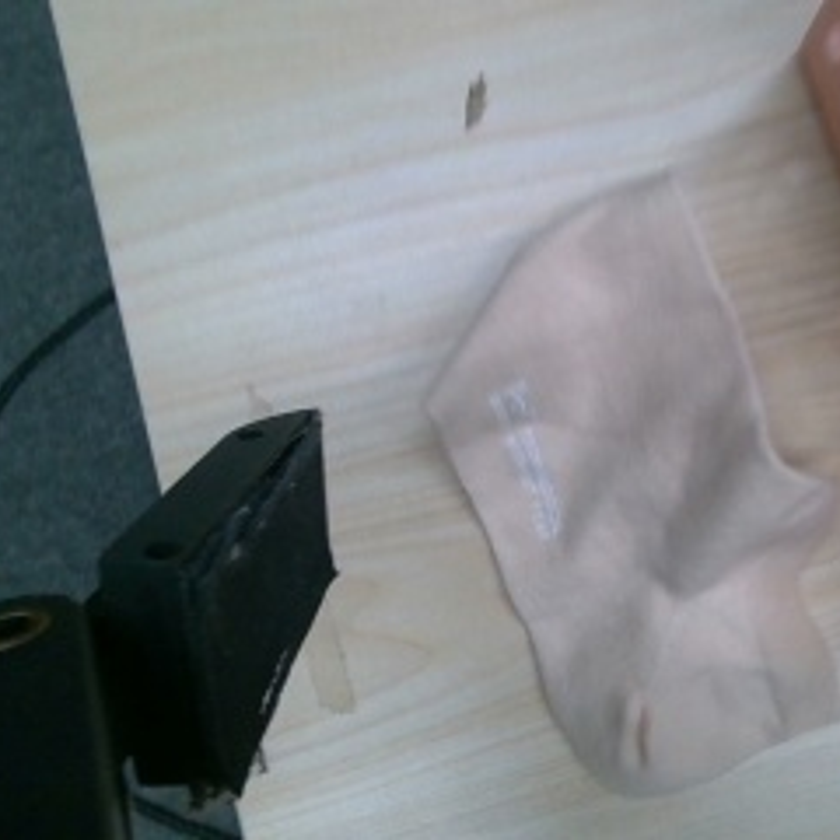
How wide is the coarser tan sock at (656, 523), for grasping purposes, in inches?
3.1 inches.
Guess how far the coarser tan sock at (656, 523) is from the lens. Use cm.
20.6 centimetres.
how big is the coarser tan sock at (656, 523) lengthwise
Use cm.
14.8 centimetres.
